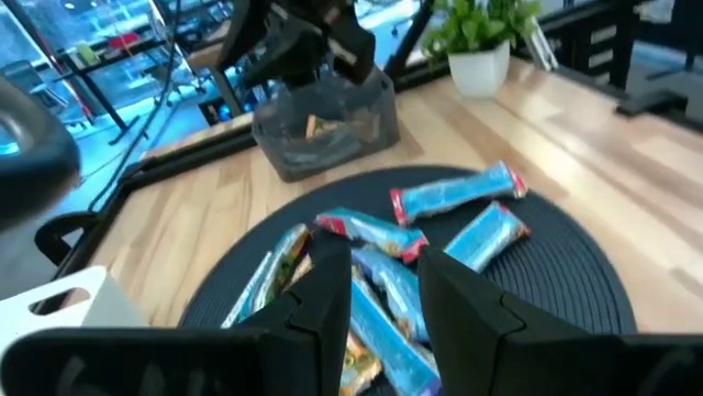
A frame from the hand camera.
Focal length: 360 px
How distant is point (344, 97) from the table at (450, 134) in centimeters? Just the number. 18.4
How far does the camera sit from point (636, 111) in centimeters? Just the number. 39.6
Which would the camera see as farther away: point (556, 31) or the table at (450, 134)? point (556, 31)
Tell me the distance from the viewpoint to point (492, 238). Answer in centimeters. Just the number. 29.1
